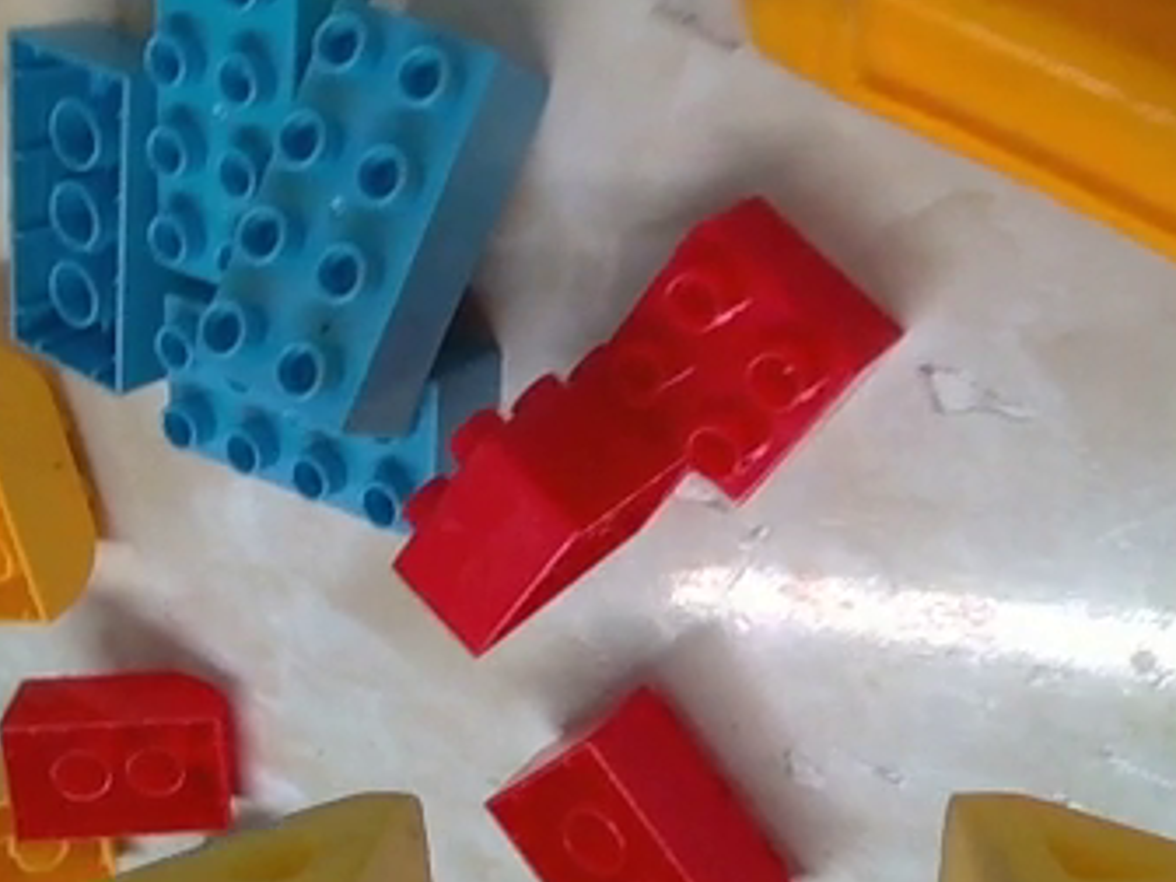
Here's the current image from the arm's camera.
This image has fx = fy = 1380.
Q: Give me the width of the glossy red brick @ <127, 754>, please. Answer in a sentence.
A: The real width of the glossy red brick @ <127, 754> is roughly 5.0 cm.
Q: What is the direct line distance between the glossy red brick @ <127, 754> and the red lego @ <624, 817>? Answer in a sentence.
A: The segment joining the glossy red brick @ <127, 754> and the red lego @ <624, 817> has a length of 13.6 cm.
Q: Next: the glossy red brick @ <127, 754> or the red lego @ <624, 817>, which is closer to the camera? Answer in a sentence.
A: The nearer to the camera, of the glossy red brick @ <127, 754> and the red lego @ <624, 817>, is the red lego.
